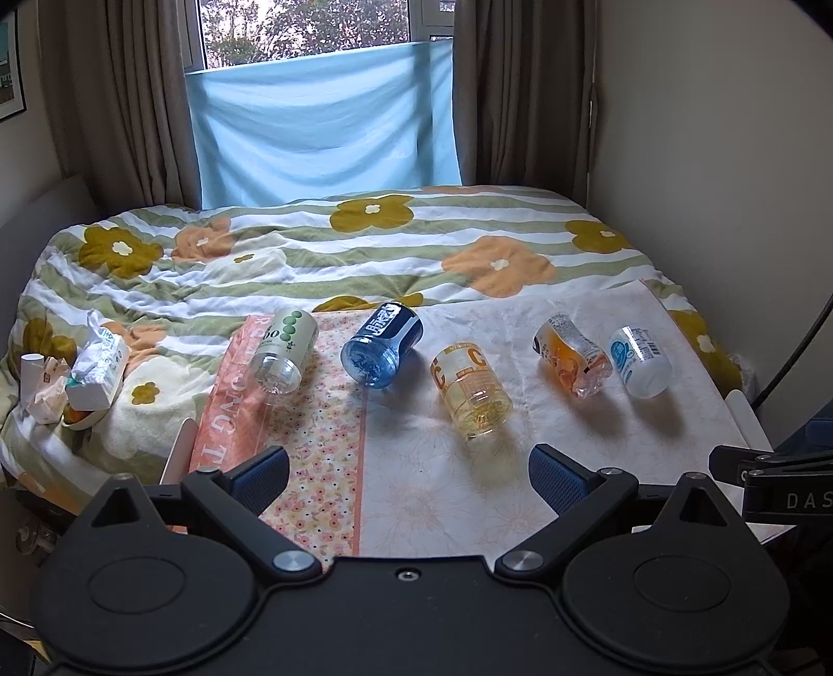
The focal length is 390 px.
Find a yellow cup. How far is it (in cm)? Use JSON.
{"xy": [471, 390], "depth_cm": 35.0}
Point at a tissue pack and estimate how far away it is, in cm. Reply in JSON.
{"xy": [99, 369], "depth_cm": 58.3}
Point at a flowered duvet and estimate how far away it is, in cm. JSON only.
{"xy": [364, 234], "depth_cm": 107.2}
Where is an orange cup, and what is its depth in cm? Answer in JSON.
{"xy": [571, 356], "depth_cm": 38.3}
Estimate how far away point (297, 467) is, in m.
0.360
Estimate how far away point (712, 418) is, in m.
0.357
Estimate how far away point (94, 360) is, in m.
0.586
